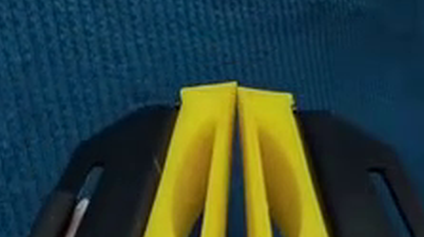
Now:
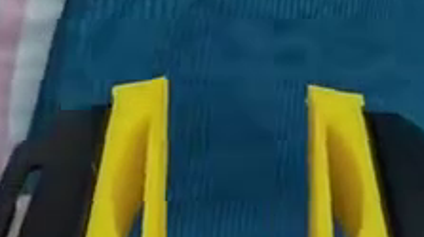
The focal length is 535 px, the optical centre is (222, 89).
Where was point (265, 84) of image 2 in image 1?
out of view
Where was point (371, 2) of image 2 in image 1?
out of view
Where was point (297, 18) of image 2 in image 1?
out of view
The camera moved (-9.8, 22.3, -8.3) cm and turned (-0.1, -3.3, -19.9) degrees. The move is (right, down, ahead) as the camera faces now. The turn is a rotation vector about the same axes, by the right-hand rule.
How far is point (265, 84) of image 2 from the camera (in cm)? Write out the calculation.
Match in image 1: out of view, so can't triangulate
Depth by eye: about 29.6 cm
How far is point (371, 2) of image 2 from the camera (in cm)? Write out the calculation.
Match in image 1: out of view, so can't triangulate
Depth by eye: about 34.3 cm
